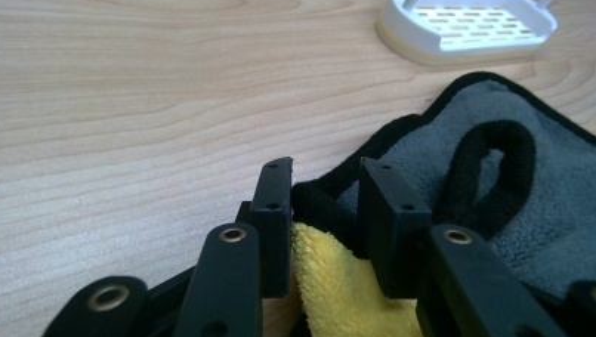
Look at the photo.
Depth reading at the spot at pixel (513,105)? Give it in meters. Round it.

~0.20 metres

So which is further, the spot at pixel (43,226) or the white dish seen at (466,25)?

the white dish seen at (466,25)

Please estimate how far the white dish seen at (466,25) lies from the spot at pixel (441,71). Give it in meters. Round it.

~0.06 metres

